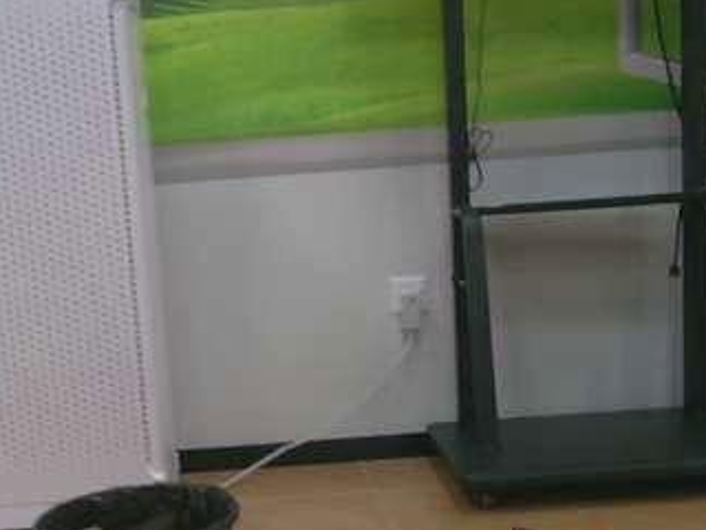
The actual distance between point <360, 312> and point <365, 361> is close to 0.1 metres.
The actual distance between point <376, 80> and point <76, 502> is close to 1.3 metres.
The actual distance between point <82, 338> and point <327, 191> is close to 0.7 metres.
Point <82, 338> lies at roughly 1.5 metres from the camera.
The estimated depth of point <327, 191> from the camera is 2.0 metres.
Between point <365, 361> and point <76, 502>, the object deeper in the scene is point <365, 361>.
